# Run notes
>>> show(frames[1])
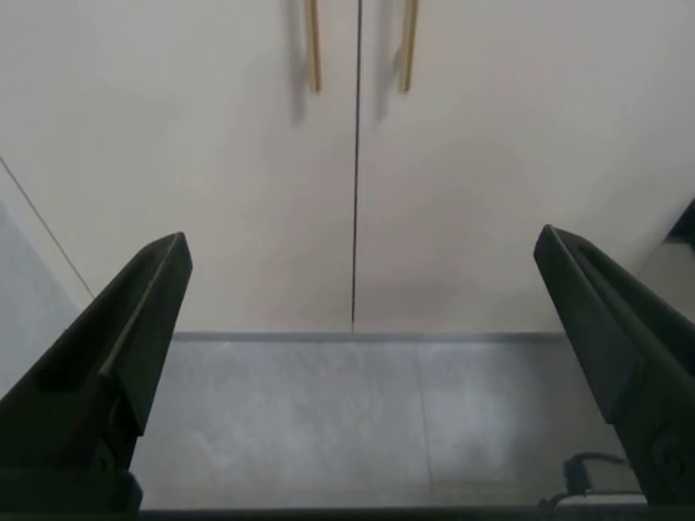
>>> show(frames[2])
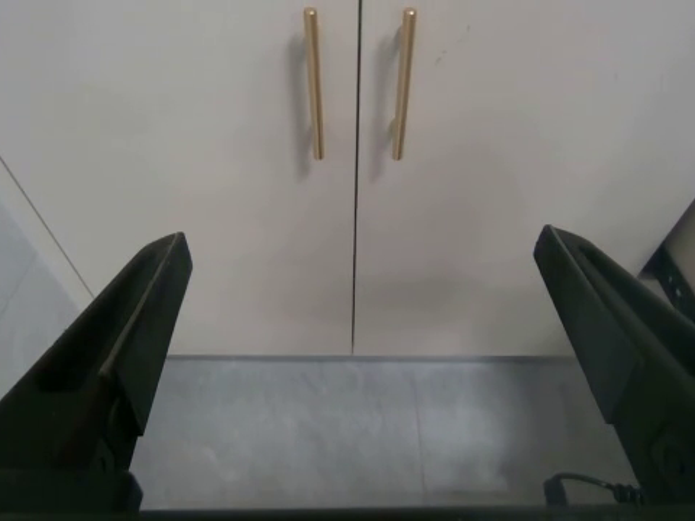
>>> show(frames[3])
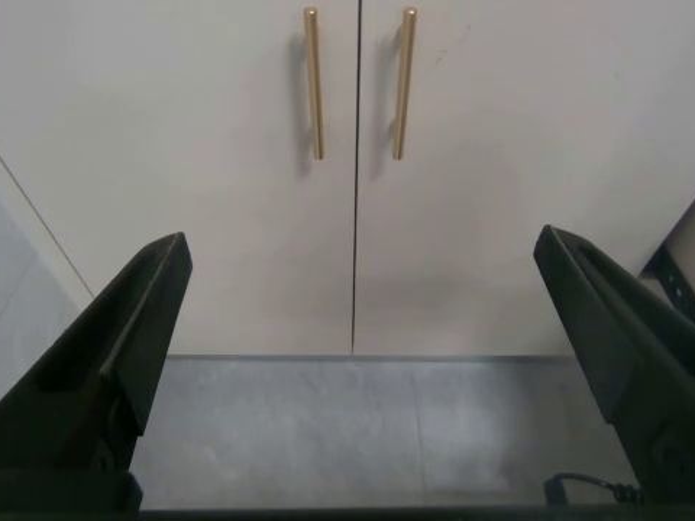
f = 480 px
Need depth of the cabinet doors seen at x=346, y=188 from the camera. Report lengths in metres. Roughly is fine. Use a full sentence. The cabinet doors seen at x=346, y=188 sit 0.52 m from the camera.
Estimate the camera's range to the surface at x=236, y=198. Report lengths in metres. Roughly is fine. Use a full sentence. From the lens, the surface at x=236, y=198 is about 0.52 m away.
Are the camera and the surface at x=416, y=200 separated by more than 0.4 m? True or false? true
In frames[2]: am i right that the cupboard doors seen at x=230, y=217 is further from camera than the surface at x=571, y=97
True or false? true
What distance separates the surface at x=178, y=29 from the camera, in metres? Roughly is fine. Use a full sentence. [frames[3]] Looking through the camera, the surface at x=178, y=29 is about 0.38 m away.
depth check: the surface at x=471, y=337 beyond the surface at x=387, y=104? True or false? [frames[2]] true
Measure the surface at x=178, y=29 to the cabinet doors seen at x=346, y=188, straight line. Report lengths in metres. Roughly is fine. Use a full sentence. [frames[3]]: In the real scene, the surface at x=178, y=29 and the cabinet doors seen at x=346, y=188 are separated by 0.22 m, point to point.
